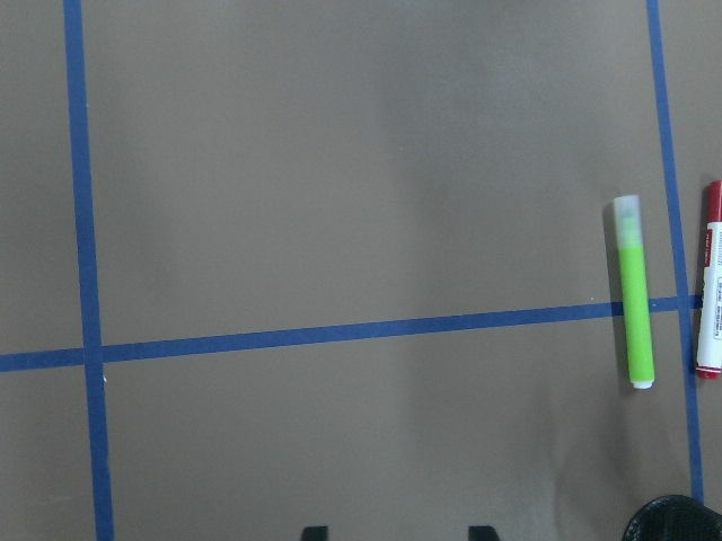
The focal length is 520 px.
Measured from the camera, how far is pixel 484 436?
353 millimetres

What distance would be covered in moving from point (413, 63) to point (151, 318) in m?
0.237

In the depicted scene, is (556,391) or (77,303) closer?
(77,303)

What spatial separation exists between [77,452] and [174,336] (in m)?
0.087

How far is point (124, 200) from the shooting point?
318mm

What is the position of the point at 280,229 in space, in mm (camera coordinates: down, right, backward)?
(-28, -51, -334)

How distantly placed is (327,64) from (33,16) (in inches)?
7.03

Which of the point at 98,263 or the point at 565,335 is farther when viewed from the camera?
the point at 565,335

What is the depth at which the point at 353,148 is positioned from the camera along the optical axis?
0.344 m

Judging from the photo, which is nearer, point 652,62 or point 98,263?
point 98,263

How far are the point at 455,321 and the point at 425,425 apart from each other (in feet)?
0.234

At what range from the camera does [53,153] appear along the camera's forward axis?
31.2 cm

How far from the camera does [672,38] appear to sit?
38.9 centimetres

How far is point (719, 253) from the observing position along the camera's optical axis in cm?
37.5

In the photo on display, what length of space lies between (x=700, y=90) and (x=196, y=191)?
1.224ft

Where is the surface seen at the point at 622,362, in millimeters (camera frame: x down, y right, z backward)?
(64, 186, -373)

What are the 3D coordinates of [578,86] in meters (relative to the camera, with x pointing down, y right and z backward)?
(-0.134, 0.155, -0.374)

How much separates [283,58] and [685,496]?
16.32 inches

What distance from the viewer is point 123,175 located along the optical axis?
0.318 metres

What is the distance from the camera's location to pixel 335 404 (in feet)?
1.103

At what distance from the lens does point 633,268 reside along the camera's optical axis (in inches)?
14.39
